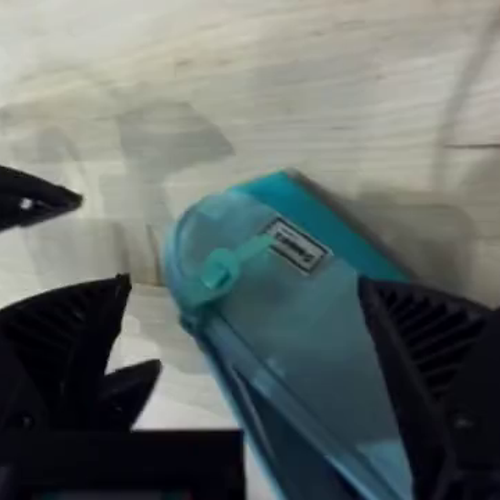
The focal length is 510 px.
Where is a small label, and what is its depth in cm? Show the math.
Pixel: (302, 250)
Edge pixels: (268, 227), (319, 263)
Apparent size = sqrt((319 - 268)^2 + (263 - 227)^2) = 62 px
Real size: about 2.9 cm
Depth = focal length * real size / apparent size = 510 * 2.9 / 62 = 23.9 cm
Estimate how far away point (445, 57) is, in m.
0.225
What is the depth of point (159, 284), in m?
0.363
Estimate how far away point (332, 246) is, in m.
0.240
